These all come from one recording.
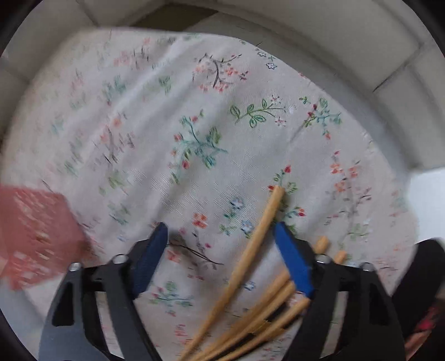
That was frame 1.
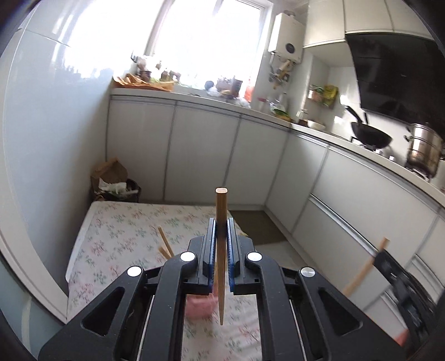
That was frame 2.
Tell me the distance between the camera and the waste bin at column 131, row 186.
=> about 77.8 centimetres
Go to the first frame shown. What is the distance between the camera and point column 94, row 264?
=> about 11.4 centimetres
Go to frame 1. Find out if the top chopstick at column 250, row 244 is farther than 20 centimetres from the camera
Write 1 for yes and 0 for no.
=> 0
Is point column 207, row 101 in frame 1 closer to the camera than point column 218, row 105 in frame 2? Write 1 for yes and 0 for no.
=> 1
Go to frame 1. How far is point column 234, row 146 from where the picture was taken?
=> about 11.7 centimetres
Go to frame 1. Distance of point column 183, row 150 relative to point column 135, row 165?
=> about 4.1 centimetres
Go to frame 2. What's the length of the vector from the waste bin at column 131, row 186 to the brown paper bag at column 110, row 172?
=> about 14.2 centimetres
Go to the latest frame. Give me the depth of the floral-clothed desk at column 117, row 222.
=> about 49.8 centimetres
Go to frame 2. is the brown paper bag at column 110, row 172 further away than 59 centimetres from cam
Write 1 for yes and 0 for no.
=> 1
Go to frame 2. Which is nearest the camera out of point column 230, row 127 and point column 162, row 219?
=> point column 162, row 219
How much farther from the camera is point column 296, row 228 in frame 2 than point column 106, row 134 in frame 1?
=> 89.5 centimetres
